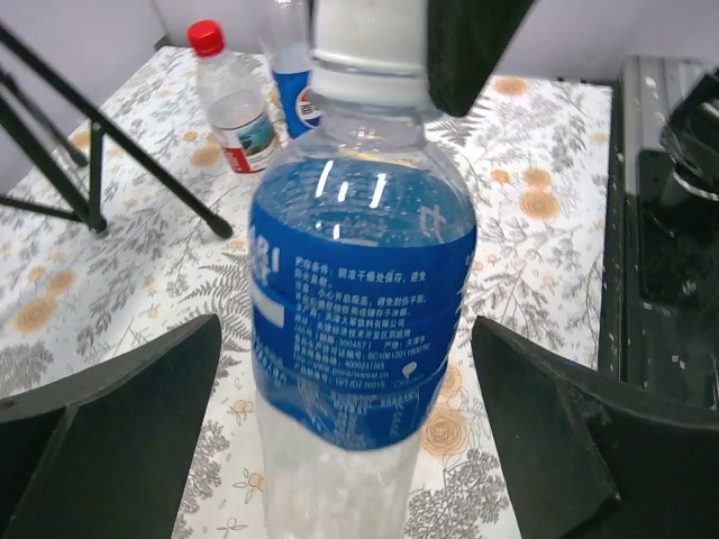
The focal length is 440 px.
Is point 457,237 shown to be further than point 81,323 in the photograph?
No

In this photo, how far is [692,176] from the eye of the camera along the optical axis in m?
0.367

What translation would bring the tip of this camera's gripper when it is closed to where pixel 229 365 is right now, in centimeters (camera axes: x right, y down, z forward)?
(-10.5, 6.3, 23.9)

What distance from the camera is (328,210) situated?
96 millimetres

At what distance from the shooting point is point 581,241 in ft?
1.398

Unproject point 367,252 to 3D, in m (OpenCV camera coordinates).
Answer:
(0.004, -0.005, 0.094)

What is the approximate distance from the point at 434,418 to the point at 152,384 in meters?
0.282

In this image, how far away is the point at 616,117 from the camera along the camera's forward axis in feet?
1.742

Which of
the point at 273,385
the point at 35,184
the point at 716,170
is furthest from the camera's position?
the point at 35,184

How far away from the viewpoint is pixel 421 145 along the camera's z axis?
0.343ft

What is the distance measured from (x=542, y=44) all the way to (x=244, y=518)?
66.8 centimetres

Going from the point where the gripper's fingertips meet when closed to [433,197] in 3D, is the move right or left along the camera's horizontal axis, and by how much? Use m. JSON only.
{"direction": "right", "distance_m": 0.020}

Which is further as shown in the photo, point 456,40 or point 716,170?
point 716,170

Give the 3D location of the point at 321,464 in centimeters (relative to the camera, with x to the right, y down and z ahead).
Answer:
(-0.9, 6.3, 14.4)

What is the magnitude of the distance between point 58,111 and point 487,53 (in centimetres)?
73.2

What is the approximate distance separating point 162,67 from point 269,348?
0.745 m

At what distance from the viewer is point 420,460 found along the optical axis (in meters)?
0.326

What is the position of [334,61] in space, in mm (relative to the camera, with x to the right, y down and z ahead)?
(-3, -44, 92)

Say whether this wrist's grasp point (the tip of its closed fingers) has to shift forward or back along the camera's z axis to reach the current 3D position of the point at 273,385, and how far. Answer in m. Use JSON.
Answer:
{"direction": "back", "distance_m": 0.020}

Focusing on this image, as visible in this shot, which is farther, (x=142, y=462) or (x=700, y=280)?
(x=700, y=280)

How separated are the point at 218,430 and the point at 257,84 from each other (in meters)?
0.332

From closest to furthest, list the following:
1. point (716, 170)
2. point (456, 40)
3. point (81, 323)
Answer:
point (456, 40), point (716, 170), point (81, 323)

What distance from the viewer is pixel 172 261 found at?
1.530 feet

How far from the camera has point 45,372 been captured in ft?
1.325

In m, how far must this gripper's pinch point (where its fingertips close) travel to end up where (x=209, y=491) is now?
0.255

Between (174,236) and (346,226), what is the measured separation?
0.439 meters

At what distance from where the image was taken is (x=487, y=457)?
0.323 metres
